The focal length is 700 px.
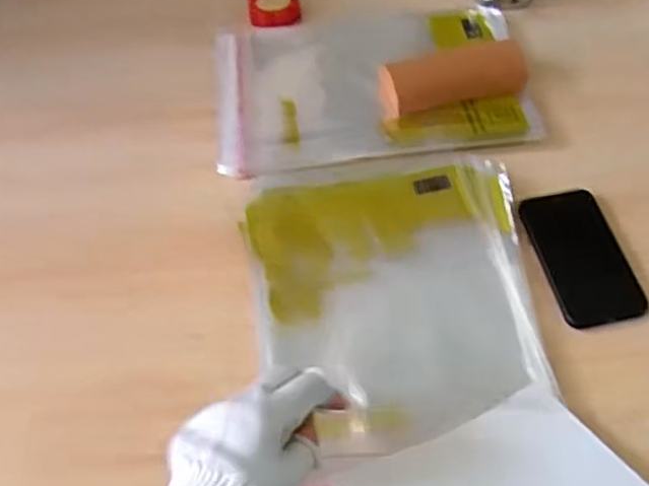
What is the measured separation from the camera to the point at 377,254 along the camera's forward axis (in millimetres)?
654

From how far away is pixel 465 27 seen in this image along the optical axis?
2.692 feet

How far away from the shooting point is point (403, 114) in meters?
0.744

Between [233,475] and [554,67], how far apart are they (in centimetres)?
59.4

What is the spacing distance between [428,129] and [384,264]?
170 mm

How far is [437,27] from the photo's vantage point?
83.4 cm

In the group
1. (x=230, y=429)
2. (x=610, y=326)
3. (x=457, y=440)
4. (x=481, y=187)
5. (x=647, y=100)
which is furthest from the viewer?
(x=647, y=100)

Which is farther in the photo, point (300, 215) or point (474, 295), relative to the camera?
point (300, 215)

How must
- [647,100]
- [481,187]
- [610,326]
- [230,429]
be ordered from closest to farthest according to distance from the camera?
[230,429], [610,326], [481,187], [647,100]

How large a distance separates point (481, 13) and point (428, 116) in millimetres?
173

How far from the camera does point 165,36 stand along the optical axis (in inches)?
39.32

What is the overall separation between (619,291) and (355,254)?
0.787 feet

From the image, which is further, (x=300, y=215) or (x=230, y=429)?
(x=300, y=215)

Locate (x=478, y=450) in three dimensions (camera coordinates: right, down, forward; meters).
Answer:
(0.115, 0.156, 0.513)

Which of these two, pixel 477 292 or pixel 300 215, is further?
pixel 300 215

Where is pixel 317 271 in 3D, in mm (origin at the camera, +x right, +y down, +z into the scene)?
(-6, 26, 645)

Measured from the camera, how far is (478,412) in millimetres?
536

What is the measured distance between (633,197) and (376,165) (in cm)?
25.7

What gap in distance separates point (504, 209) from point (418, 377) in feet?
0.615

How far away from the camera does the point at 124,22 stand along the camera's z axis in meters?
1.004

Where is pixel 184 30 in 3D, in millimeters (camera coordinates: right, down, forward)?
(-191, -293, 995)

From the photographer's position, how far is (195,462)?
0.431 meters

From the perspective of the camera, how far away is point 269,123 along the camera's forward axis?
75.8 cm
